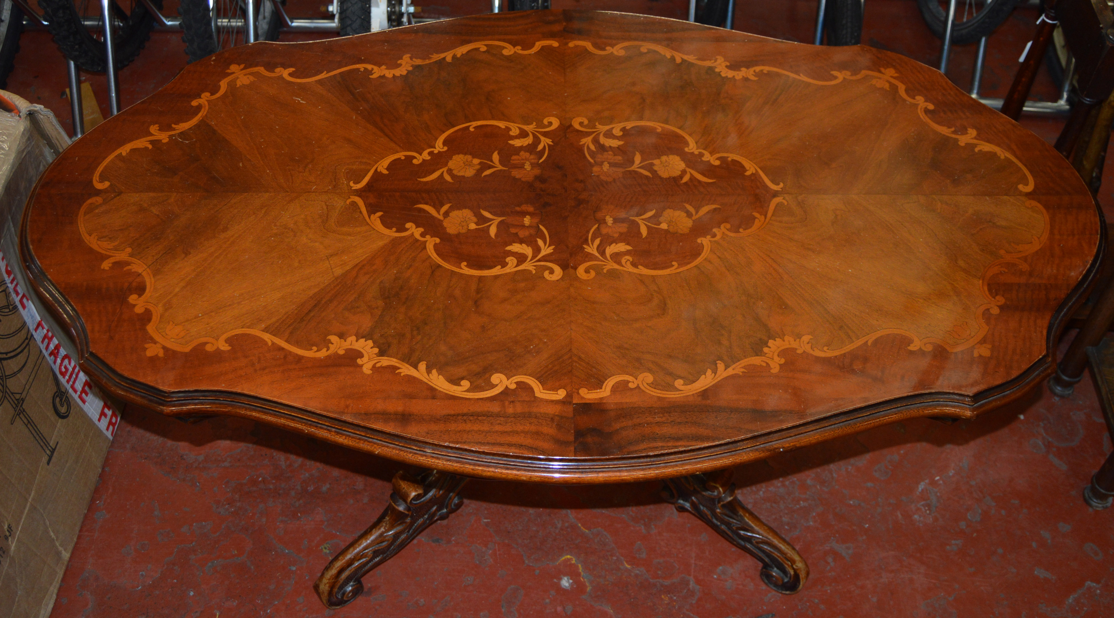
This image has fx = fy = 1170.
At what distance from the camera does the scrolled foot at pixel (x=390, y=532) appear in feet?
Roughly 4.8 feet.
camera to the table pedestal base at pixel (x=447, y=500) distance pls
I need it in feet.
Roughly 5.0 feet.
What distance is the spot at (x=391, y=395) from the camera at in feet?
Roughly 3.7 feet.
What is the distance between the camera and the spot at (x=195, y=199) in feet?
Roughly 4.2 feet.
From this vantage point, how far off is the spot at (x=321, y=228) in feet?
Roughly 4.2 feet.
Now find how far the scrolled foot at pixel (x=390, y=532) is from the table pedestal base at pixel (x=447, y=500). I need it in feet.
Roughly 0.3 feet.
